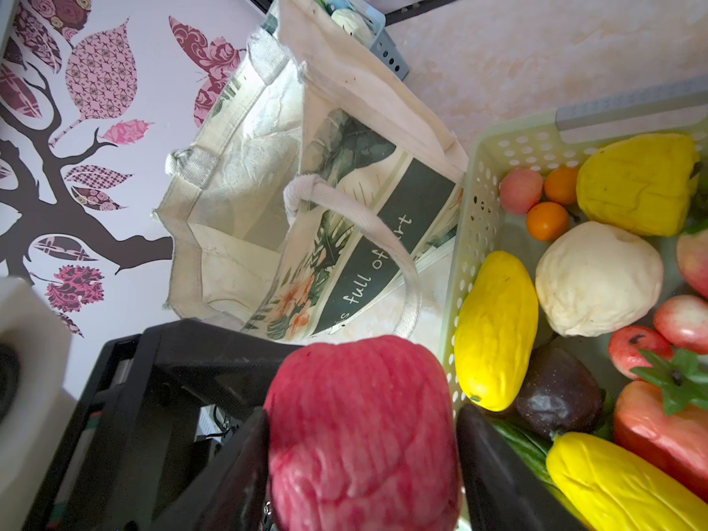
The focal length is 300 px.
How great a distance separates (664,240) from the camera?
0.218 meters

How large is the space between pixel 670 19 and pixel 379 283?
0.339m

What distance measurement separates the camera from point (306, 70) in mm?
162

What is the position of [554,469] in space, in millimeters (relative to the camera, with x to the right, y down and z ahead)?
(126, 120, 188)

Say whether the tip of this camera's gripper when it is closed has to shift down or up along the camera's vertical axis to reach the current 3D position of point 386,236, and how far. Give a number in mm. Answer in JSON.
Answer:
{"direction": "up", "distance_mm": 66}

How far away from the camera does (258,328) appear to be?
0.210 m

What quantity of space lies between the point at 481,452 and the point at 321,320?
0.769ft

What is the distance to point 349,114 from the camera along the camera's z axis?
0.197m

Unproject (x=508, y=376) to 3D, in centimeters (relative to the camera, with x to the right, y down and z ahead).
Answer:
(10.6, 7.1, 20.3)

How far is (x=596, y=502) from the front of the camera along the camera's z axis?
16.9cm

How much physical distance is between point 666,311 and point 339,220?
238 mm

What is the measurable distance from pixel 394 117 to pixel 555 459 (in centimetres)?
24.9

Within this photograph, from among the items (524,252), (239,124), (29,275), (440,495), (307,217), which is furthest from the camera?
(29,275)

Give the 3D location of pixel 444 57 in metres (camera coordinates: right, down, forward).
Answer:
(0.129, -0.280, 0.410)

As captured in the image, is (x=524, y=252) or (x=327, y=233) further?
(x=524, y=252)

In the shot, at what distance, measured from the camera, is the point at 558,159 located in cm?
25.3

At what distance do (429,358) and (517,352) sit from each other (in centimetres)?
15.1

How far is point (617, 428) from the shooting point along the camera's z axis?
0.193 meters

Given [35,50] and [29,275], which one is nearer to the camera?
[35,50]

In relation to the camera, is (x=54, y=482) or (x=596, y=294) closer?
(x=54, y=482)

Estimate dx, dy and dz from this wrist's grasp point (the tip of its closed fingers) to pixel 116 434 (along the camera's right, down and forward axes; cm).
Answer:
(-8.0, 0.6, 0.7)

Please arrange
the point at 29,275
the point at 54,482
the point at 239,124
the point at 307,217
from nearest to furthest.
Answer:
the point at 54,482
the point at 307,217
the point at 239,124
the point at 29,275

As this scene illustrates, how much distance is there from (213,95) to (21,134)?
0.994 ft

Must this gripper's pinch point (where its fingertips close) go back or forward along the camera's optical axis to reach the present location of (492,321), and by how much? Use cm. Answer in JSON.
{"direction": "forward", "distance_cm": 11.9}

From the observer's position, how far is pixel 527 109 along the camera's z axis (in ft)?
1.032

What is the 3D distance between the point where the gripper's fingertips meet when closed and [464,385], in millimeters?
145

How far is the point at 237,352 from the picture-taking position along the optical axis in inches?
4.91
